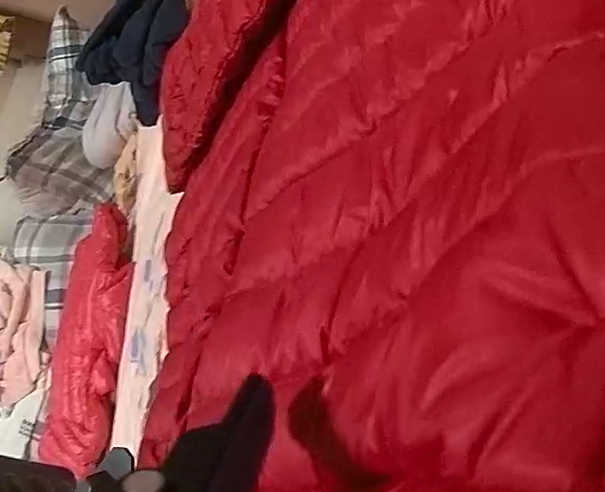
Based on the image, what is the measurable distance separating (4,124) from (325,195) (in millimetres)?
1784

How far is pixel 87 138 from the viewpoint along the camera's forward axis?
3.695ft

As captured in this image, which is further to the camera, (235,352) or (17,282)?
(17,282)

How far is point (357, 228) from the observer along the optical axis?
5.33 inches

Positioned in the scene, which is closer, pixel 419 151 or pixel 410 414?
pixel 410 414

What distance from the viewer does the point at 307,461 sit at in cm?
12.0

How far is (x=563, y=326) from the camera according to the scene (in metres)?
0.068

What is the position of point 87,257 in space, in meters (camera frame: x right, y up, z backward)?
(-0.394, -0.019, -0.896)

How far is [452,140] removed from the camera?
4.40 inches

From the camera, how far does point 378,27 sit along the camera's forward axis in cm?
16.4

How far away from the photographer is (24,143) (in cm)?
114.2

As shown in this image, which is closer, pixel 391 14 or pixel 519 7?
pixel 519 7

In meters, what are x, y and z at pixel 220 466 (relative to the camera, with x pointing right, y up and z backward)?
(-0.016, -0.041, -0.091)

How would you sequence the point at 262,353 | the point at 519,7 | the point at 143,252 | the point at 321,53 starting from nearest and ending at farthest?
the point at 519,7 → the point at 262,353 → the point at 321,53 → the point at 143,252

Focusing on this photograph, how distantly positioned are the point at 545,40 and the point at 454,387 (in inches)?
2.81

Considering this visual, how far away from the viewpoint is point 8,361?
0.988m

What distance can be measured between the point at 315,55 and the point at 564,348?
0.174m

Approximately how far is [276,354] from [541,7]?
113mm

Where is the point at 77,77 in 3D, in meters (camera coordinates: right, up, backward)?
(-0.644, 0.460, -1.316)

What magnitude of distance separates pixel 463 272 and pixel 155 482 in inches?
2.66

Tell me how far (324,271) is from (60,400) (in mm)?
844

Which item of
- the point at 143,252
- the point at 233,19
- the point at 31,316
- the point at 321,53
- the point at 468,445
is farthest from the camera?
the point at 31,316

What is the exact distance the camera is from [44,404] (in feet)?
3.149
